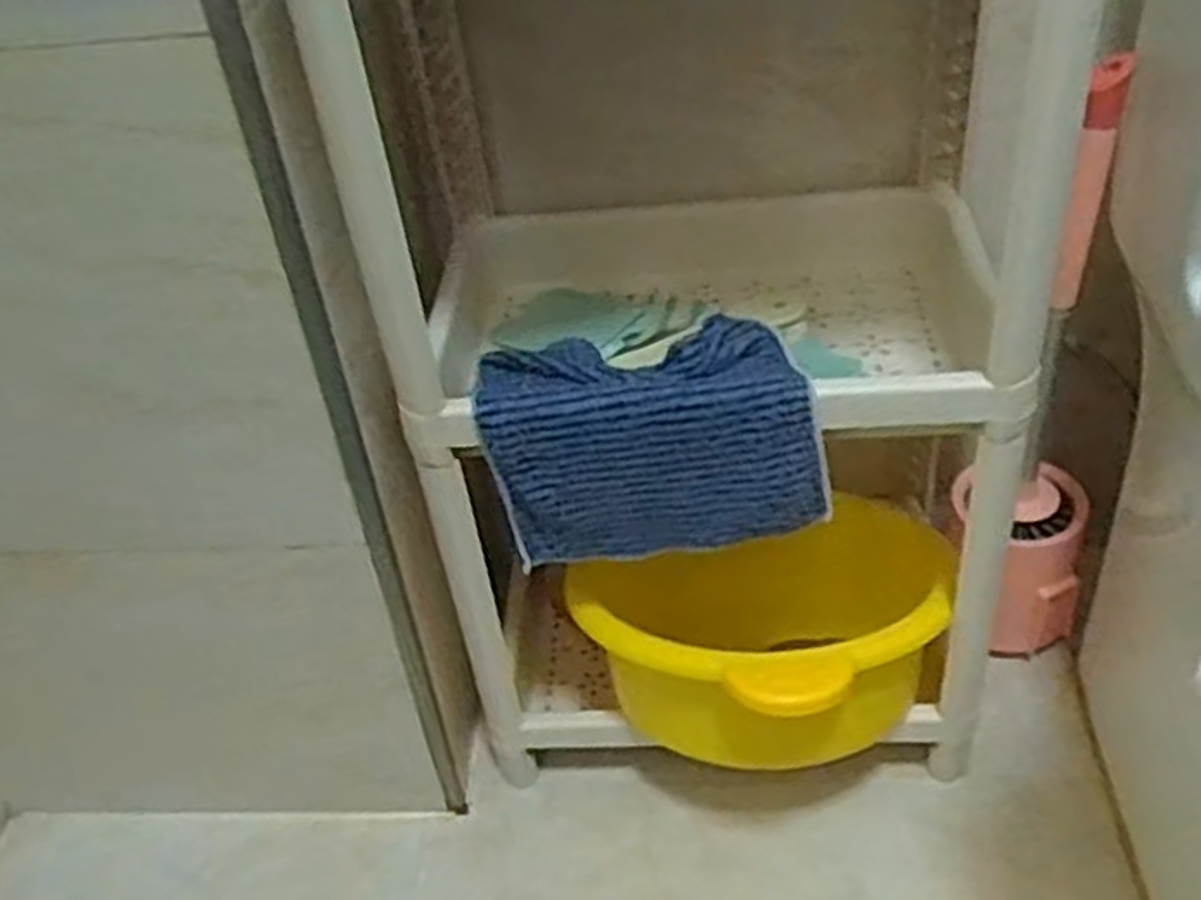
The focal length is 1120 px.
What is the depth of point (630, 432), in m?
0.615
